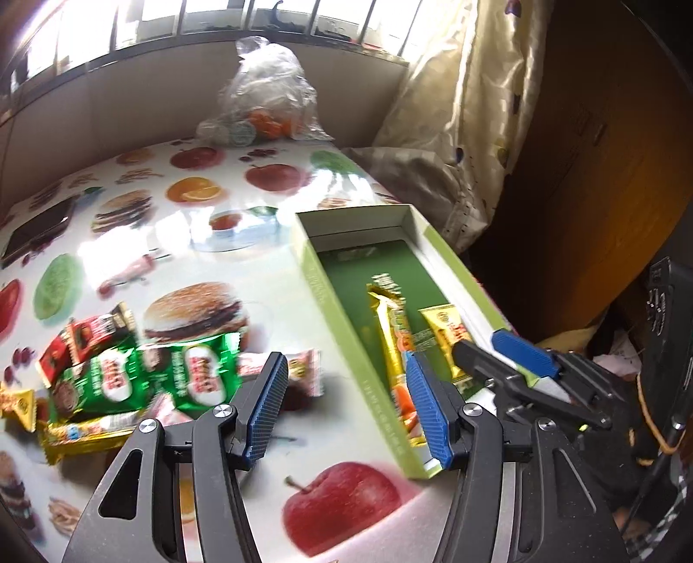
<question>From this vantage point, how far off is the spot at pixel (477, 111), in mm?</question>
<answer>461</answer>
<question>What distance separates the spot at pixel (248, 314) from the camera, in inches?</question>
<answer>8.2</answer>
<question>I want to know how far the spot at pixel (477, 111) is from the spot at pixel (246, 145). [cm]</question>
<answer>51.2</answer>
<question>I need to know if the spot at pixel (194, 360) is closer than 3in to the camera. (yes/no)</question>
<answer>No</answer>
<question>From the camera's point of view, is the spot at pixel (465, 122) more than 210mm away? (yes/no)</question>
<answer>Yes</answer>
